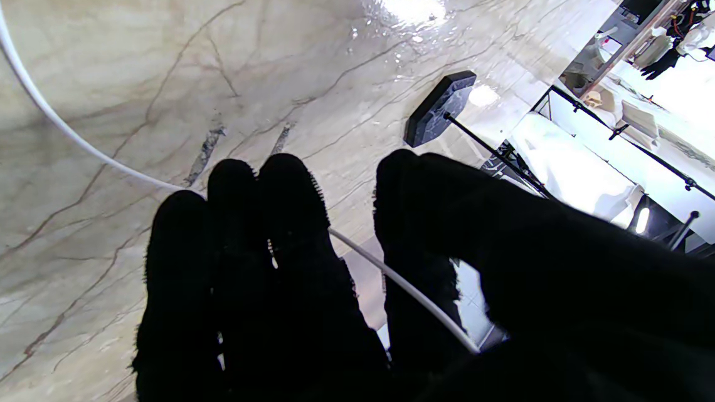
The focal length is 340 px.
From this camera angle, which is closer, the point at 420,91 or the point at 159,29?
the point at 159,29

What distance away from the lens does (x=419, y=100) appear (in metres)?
0.334

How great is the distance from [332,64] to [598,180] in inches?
190.16

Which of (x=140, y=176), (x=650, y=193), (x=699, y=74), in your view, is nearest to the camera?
(x=140, y=176)

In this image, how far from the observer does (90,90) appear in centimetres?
11.9

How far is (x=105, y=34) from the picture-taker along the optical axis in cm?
11.0

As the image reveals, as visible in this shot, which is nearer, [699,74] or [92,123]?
[92,123]

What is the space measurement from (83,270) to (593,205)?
464.0 centimetres

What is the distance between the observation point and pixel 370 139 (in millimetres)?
322

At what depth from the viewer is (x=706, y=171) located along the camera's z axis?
1807 mm

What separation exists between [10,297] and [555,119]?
5.033 m

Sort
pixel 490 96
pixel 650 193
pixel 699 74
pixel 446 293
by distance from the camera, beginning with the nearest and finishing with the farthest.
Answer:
pixel 446 293, pixel 490 96, pixel 699 74, pixel 650 193

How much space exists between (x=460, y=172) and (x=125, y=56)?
0.406ft

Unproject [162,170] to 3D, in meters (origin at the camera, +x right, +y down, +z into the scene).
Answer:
(-0.100, -0.016, 0.170)

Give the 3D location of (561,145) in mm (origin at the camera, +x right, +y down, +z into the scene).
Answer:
(2454, -671, 4216)

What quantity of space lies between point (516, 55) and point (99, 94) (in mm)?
466

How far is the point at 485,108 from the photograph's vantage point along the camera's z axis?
0.537 meters

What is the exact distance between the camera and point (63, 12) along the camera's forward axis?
0.321 feet

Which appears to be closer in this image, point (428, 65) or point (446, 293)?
point (446, 293)

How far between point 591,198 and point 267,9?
15.277 feet

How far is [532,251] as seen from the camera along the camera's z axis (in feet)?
0.214

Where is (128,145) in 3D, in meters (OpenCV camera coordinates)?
(-0.102, -0.025, 0.146)

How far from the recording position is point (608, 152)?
13.828 ft
